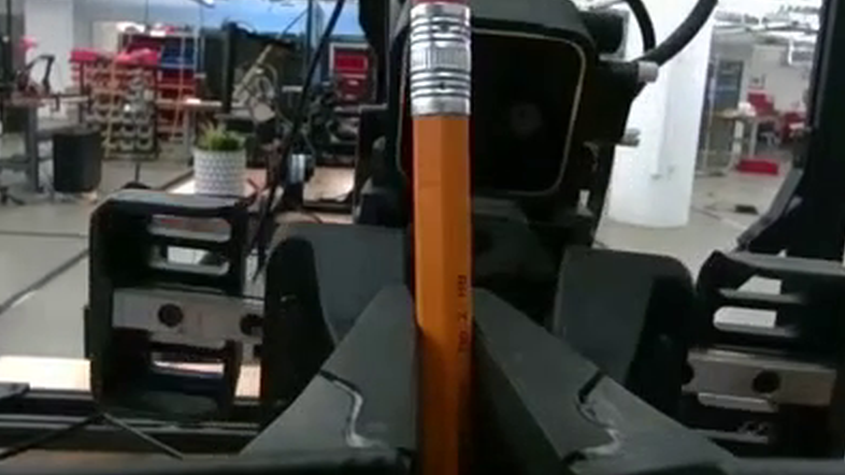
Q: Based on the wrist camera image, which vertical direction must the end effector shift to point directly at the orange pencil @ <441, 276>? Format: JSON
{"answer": "up"}
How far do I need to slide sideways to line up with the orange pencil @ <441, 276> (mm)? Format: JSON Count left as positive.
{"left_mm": 4}
